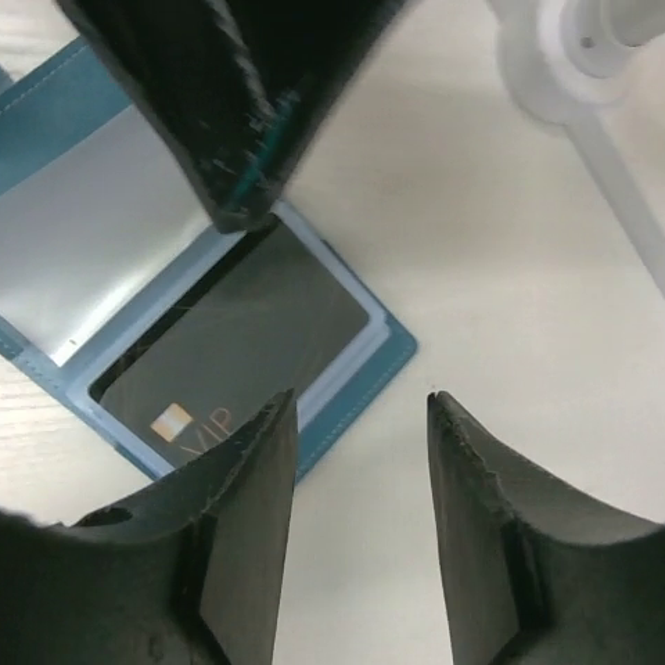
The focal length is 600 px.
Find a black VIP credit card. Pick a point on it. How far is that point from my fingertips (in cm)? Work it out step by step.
Where the fingertips would meet: at (360, 402), depth ~ 15.0 cm
Black VIP credit card: at (261, 324), depth ~ 20.7 cm
Forward = object depth - fingertip depth = 20.7 - 15.0 = 5.7 cm
Right of the fingertips ~ -3.5 cm
Down from the fingertips ~ -2.0 cm
Distance = sqrt(forward**2 + right**2 + down**2) = sqrt(5.7**2 + (-3.5)**2 + (-2.0)**2) = 7.0 cm
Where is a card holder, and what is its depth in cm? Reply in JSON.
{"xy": [168, 319], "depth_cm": 19.6}
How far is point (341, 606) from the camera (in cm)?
23.7
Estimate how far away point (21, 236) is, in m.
0.188
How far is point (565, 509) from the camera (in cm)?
7.7
